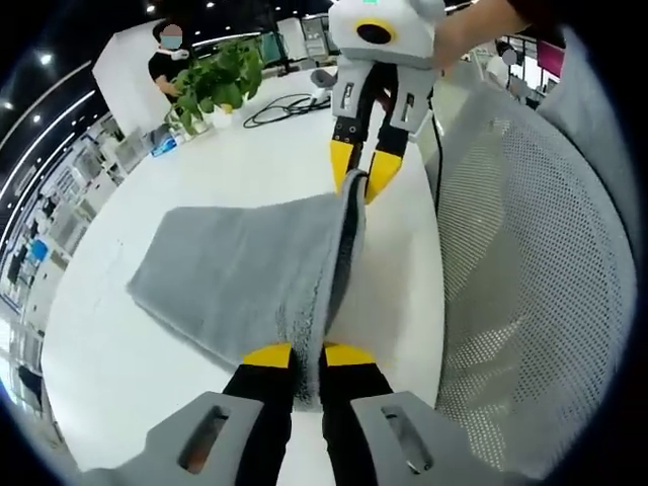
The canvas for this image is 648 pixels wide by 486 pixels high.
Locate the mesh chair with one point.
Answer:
[527,253]

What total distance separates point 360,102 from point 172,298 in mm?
292

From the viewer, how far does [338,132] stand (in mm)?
165

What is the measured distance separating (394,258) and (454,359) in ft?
0.396

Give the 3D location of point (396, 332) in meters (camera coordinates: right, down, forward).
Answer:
(0.071, 0.077, 0.171)

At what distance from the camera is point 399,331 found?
170mm

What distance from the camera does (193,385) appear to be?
16.5cm

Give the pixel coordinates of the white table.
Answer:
[122, 353]

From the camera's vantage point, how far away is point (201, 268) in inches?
9.21

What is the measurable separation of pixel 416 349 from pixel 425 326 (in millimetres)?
23

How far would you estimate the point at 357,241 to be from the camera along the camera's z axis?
150mm

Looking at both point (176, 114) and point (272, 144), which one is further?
point (176, 114)

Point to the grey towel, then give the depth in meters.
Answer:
(243, 278), 0.217 meters

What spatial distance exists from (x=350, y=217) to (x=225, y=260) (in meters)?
0.160

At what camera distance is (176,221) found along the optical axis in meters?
0.292

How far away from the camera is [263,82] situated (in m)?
1.180

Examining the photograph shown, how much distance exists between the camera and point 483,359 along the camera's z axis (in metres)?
0.116

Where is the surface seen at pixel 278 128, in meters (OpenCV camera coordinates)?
(-0.096, -0.301, 0.484)

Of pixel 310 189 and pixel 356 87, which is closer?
pixel 356 87

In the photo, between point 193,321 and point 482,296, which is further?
point 193,321
